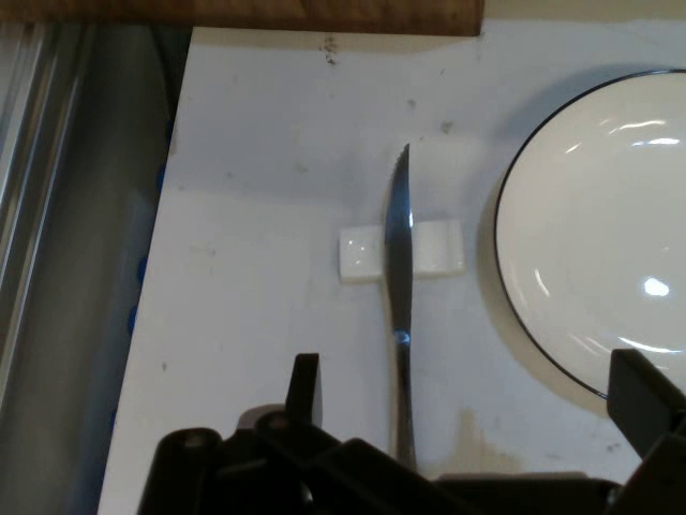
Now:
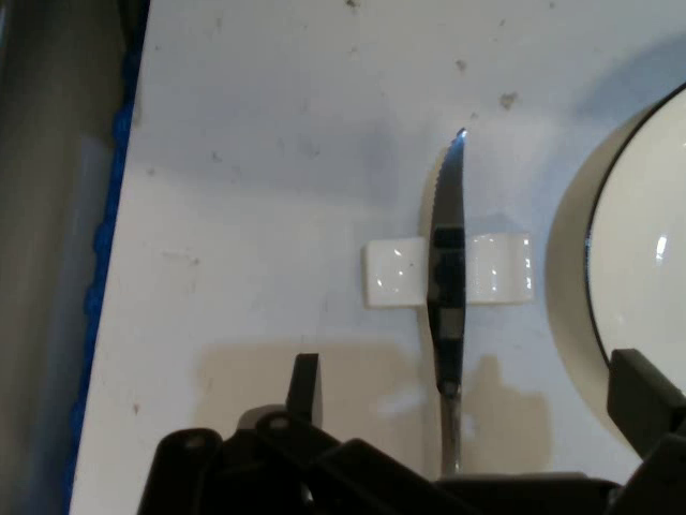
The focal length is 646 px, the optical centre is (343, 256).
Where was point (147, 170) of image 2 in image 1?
[179, 186]
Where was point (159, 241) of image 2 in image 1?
[186, 238]
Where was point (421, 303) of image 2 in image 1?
[381, 274]
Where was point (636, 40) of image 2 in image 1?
[541, 80]
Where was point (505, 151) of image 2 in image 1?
[445, 164]
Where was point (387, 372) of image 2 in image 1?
[356, 332]
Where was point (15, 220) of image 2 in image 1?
[77, 239]
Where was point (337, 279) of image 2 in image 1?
[318, 262]
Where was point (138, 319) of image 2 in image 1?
[168, 296]
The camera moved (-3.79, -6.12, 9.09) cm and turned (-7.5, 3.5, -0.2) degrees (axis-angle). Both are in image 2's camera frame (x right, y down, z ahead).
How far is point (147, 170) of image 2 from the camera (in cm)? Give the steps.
Same point in image 1: (179, 186)
Lens distortion: small
Corrected for the turn = (179, 186) rotated by (7.5, -3.5, 0.2) degrees = (132, 96)
Disparity in y = 96 - 170 = -74 px
Pixels from centre = 96 - 256 = -160 px
Depth = (focal length * move down - pixels from centre * move ahead) / disparity = (646 * (-6.12) - (-160) * 9.09) / (-74) = (-3953.52 - (-1454.4)) / (-74) = -2499.12 / (-74) = 33.8 cm
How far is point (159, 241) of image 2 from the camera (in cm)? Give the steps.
Same point in image 1: (186, 238)
Lens distortion: small
Corrected for the turn = (186, 238) rotated by (7.5, -3.5, 0.2) degrees = (141, 151)
Disparity in y = 151 - 241 = -90 px
Pixels from centre = 151 - 256 = -105 px
Depth = (focal length * move down - pixels from centre * move ahead) / disparity = (646 * (-6.12) - (-105) * 9.09) / (-90) = (-3953.52 - (-954.45)) / (-90) = -2999.07 / (-90) = 33.3 cm
